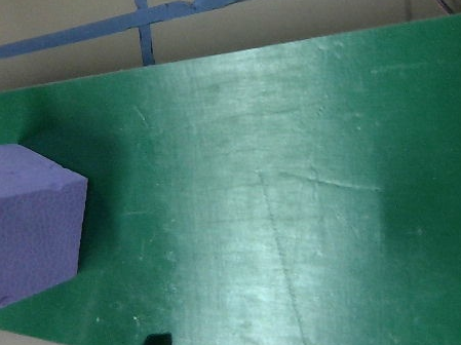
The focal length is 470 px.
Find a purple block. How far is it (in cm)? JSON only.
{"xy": [11, 231], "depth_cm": 22.1}
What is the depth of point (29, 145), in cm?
26.3
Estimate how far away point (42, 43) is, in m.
0.348
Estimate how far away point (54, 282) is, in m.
0.251
